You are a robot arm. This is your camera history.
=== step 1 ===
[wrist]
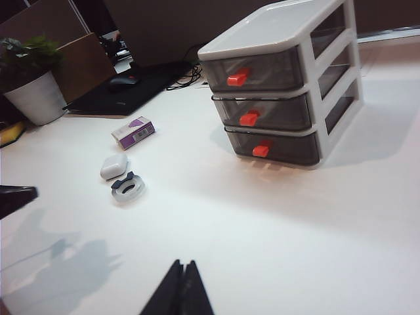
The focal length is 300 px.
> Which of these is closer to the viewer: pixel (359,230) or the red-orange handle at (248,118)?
pixel (359,230)
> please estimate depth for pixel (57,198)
531 millimeters
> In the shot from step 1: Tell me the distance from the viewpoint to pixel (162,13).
850 millimeters
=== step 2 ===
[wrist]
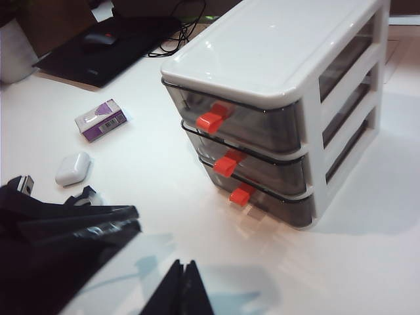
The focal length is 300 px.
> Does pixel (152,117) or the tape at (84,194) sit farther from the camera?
pixel (152,117)
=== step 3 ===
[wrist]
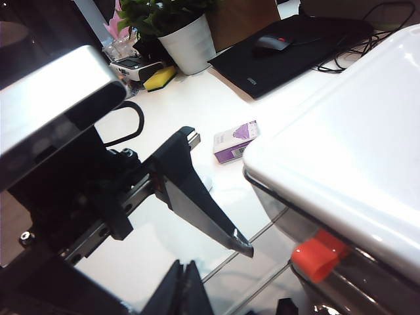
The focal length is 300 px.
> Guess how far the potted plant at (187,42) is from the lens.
861 millimeters
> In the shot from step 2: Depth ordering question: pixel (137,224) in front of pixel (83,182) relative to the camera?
yes
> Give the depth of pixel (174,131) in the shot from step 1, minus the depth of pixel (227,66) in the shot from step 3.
-172 millimeters
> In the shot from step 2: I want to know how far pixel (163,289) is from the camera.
84 millimeters
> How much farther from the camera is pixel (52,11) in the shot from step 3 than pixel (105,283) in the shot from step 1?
2467 millimeters
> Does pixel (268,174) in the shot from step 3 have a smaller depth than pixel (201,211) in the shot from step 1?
yes
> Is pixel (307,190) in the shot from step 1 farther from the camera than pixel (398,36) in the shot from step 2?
no
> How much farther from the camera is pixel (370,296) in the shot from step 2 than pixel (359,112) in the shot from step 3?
67 millimeters
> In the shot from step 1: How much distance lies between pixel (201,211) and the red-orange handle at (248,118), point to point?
127 millimeters
